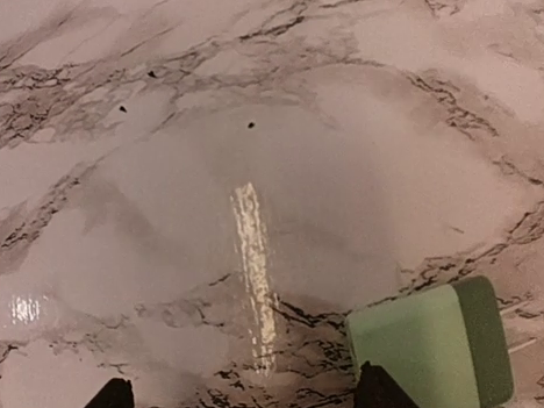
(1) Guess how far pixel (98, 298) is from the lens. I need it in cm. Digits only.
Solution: 13.8
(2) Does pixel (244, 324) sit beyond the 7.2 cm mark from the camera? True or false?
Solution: true
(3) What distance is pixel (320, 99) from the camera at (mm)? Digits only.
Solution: 153
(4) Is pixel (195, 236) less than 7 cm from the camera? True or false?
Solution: false
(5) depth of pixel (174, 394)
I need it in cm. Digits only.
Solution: 12.7
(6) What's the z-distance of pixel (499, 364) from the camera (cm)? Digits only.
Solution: 9.7
